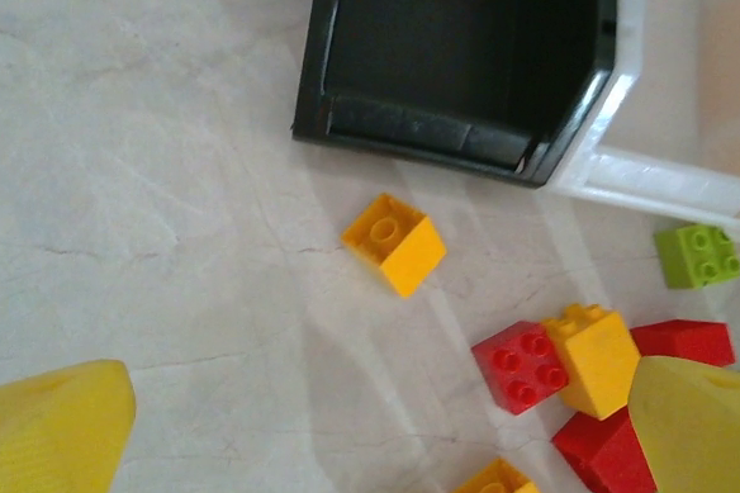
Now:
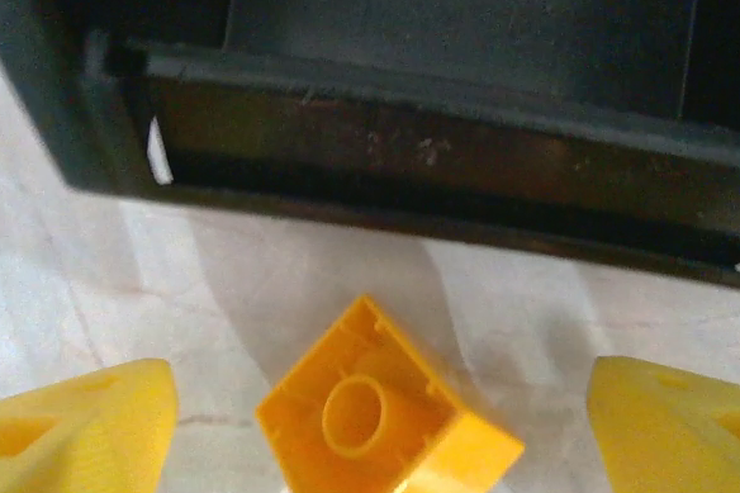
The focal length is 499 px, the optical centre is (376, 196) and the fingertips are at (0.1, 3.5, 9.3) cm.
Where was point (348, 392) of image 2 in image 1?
[380, 225]
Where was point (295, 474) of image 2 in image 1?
[360, 251]
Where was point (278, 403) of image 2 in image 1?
[352, 232]
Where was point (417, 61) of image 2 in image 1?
[414, 94]
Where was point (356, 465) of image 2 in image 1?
[385, 248]
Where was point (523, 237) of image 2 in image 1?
[442, 159]
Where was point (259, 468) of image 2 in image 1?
[335, 271]
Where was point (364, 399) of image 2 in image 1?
[385, 229]
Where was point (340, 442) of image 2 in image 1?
[377, 238]
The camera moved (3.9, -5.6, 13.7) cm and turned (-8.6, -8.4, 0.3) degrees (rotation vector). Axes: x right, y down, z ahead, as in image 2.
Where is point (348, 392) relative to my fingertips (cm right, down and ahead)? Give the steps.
In image 1: (380, 225)
Lens distortion: small
Corrected for the turn = (380, 225) rotated by (8.6, 8.4, -0.3) degrees = (454, 149)
Disparity in y = 149 - 392 = -243 px
Pixels from centre = 149 - 196 = -47 px
Depth = (focal length * move down - pixels from centre * move ahead) / disparity = (499 * (-5.6) - (-47) * 13.7) / (-243) = (-2794.4 - (-643.9)) / (-243) = -2150.5 / (-243) = 8.8 cm
Right of the camera = (x - centre x) * depth / focal length = (348 - 376) * 8.8 / 499 = -0.5 cm
Down from the camera = (y - centre y) * depth / focal length = (392 - 196) * 8.8 / 499 = 3.5 cm
From the fingertips = (right, down, depth) - fingertips = (-0.5, 3.5, 8.8) - (0.1, 3.5, 9.3) = (-0.6, 0.0, -0.5) cm
Would closing now pinch that exact spot? yes
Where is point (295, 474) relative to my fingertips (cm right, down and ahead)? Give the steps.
In image 1: (360, 251)
Lens distortion: small
Corrected for the turn = (360, 251) rotated by (8.6, 8.4, -0.3) degrees = (434, 176)
Disparity in y = 176 - 474 = -298 px
Pixels from centre = 176 - 196 = -20 px
Depth = (focal length * move down - pixels from centre * move ahead) / disparity = (499 * (-5.6) - (-20) * 13.7) / (-298) = (-2794.4 - (-274)) / (-298) = -2520.4 / (-298) = 8.5 cm
Right of the camera = (x - centre x) * depth / focal length = (295 - 376) * 8.5 / 499 = -1.4 cm
Down from the camera = (y - centre y) * depth / focal length = (474 - 196) * 8.5 / 499 = 4.7 cm
From the fingertips = (right, down, depth) - fingertips = (-1.4, 4.7, 8.5) - (0.1, 3.5, 9.3) = (-1.5, 1.2, -0.8) cm
Would closing now pinch that exact spot? yes
